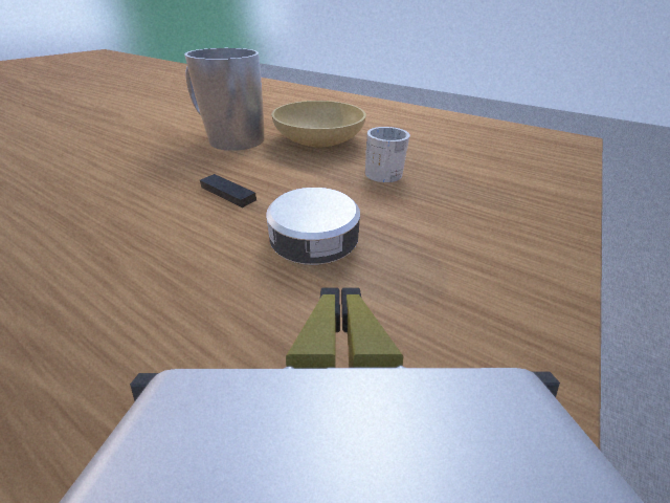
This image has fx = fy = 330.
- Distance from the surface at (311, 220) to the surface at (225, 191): 0.141 meters
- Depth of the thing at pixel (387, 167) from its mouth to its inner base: 0.047 meters
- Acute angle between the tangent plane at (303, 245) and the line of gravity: 0 degrees
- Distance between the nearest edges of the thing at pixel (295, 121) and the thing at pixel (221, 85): 0.014 meters
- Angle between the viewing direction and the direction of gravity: 51 degrees
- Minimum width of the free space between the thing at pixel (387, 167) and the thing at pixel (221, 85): 0.173 meters
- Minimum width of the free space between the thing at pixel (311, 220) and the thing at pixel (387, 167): 0.100 meters
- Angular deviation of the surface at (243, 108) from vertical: 3 degrees
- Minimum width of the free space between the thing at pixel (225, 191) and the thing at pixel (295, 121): 0.121 meters
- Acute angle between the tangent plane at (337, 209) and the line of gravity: 90 degrees
